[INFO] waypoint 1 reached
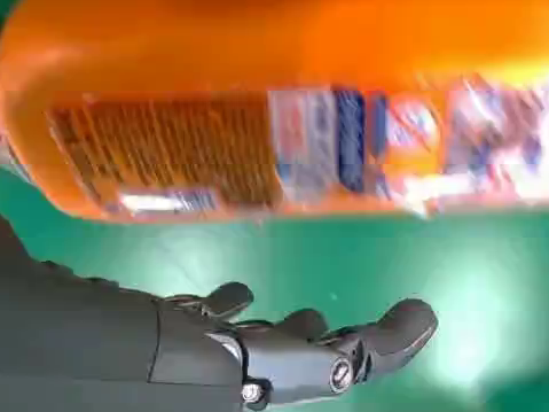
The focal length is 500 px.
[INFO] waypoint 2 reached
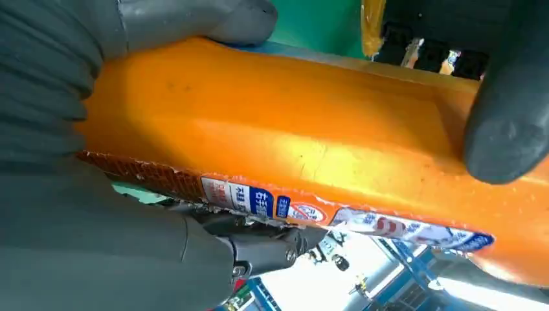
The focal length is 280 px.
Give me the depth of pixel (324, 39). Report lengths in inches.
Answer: 17.4 inches
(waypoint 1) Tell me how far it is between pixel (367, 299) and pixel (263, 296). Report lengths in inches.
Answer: 3.0 inches
